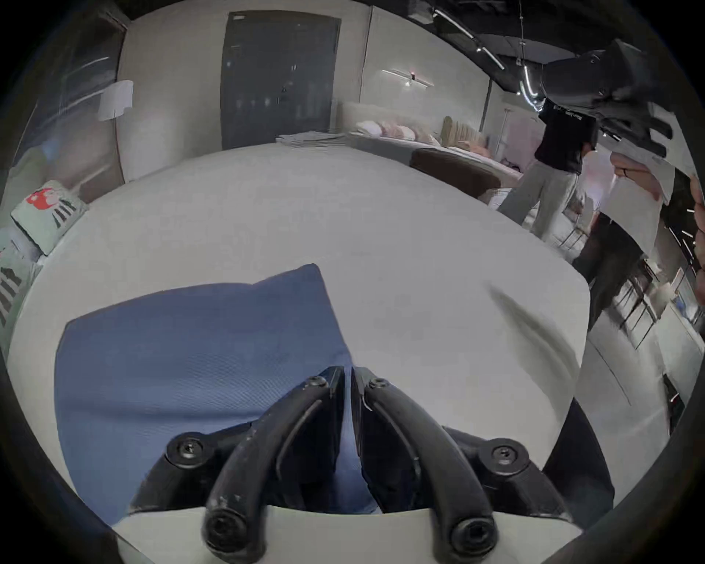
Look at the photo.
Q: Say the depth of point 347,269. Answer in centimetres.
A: 20.8 cm
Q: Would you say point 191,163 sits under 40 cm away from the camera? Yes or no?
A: no
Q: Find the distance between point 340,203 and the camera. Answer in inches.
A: 13.0 in
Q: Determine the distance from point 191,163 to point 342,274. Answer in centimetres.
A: 101.1 cm
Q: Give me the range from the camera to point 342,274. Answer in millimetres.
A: 202 mm
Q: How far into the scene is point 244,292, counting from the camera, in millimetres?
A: 169 mm
